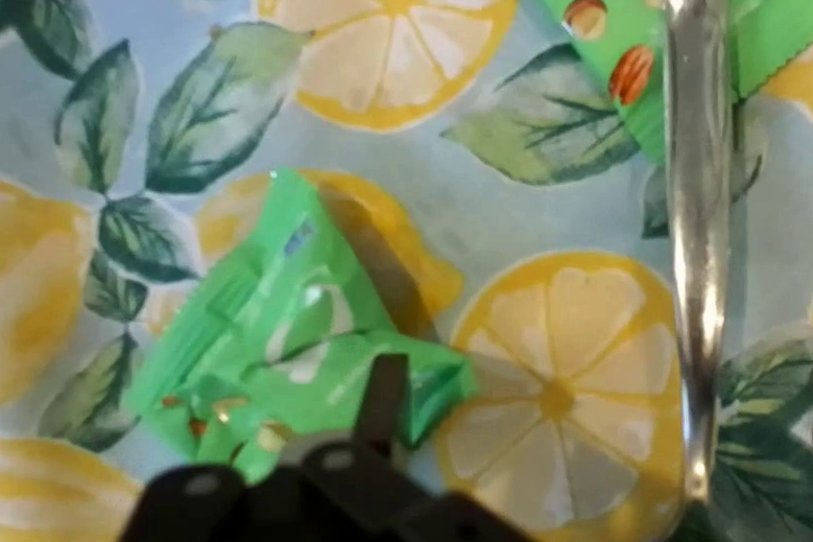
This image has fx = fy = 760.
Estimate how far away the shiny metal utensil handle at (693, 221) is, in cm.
18.0
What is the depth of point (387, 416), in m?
0.13
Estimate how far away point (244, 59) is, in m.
0.21
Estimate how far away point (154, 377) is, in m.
0.20
